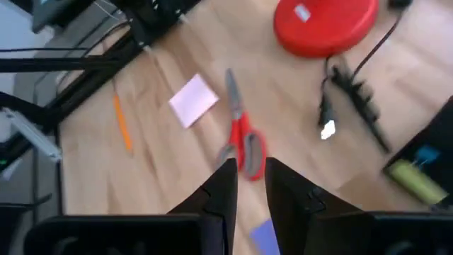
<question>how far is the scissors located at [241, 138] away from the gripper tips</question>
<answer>23 centimeters</answer>
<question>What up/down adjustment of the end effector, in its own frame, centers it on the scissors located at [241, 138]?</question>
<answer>8 centimeters down</answer>
